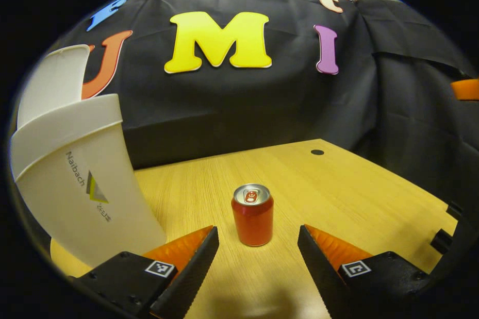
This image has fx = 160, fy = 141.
How wide should I open the fingers to get around the red pop can at (252, 202)? About 5.2 centimeters.
From this vantage point, how far off is the red pop can at (252, 202)? About 20.2 centimeters.
